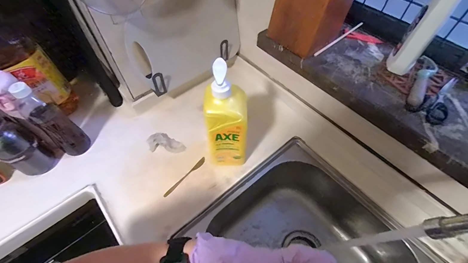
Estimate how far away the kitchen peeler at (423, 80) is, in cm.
46.5
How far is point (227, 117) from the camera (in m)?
0.457
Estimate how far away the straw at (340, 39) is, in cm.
56.8
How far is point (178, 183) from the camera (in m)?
0.578
